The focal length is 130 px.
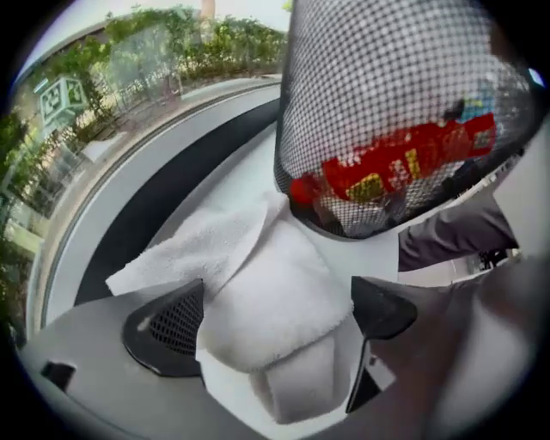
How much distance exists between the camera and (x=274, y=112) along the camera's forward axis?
24.6 centimetres

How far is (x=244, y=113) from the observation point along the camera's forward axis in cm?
18.2

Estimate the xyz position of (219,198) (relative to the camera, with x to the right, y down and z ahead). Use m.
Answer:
(-0.078, -0.027, 0.168)

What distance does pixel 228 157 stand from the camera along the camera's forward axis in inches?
7.94

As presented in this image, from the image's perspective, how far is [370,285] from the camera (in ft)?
0.254

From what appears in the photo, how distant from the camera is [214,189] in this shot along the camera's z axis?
174 millimetres

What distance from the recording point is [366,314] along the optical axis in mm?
76

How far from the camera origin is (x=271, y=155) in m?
0.214

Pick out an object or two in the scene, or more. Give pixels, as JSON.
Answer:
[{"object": "folded white terry cloth", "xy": [257, 275]}, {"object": "round black wire-mesh trash bin", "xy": [387, 95]}]

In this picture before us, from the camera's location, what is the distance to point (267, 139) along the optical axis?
0.763 ft
